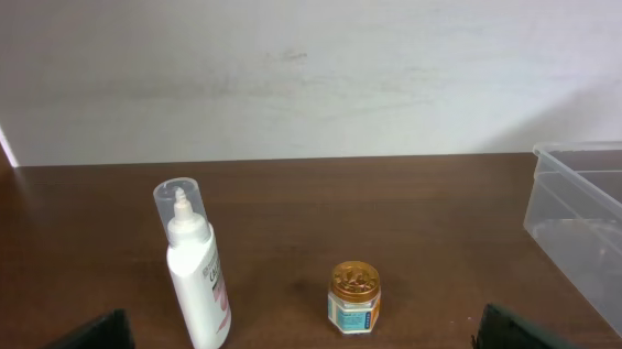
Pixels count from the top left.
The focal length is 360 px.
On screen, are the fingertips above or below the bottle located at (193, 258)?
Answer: below
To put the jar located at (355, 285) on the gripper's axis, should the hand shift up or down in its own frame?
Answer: down
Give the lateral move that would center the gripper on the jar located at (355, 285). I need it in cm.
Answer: right by 3.7 cm
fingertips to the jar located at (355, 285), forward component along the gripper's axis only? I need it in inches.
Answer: approximately 6.0 in
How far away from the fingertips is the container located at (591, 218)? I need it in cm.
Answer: approximately 32.6 cm
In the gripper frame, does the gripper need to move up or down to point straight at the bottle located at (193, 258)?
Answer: down
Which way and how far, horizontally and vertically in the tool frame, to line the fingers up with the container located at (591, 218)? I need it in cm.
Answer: right by 24.6 cm / down by 7.9 cm
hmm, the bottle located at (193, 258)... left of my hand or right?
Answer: left
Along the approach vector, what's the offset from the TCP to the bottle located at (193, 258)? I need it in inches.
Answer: approximately 5.0 in
